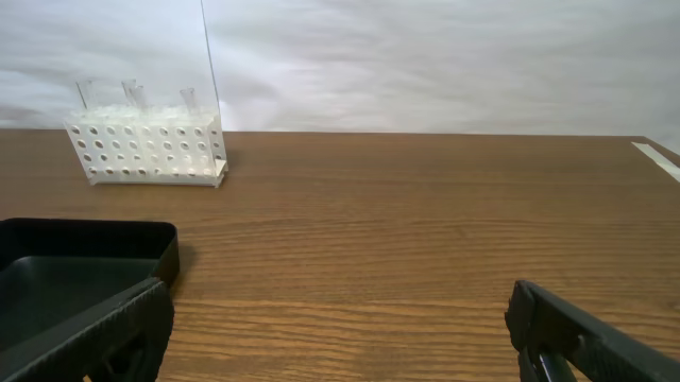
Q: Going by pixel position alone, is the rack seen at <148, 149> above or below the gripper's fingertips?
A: Above.
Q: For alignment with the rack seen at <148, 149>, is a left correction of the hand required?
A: yes
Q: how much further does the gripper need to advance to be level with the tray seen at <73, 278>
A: About 14.0 cm.
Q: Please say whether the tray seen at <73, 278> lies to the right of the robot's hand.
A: no
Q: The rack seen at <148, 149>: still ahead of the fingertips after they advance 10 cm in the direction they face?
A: yes
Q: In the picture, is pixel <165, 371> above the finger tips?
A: No.
